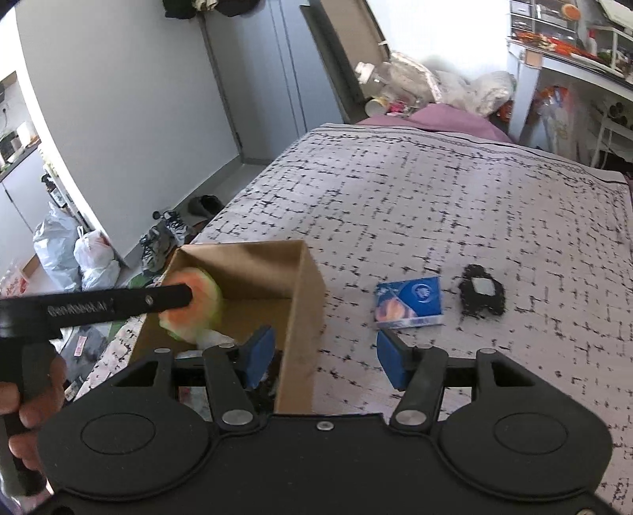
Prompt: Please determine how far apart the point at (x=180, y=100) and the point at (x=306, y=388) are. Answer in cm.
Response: The distance is about 150.5 cm.

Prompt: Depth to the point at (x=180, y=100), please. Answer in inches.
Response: It's roughly 47.3 in from the lens.

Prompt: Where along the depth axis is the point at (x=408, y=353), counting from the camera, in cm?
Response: Looks like 9.2 cm.

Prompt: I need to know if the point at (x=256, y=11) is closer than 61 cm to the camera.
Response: No

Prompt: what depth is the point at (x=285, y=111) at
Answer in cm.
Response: Its depth is about 133.6 cm.

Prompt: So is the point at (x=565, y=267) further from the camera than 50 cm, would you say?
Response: No

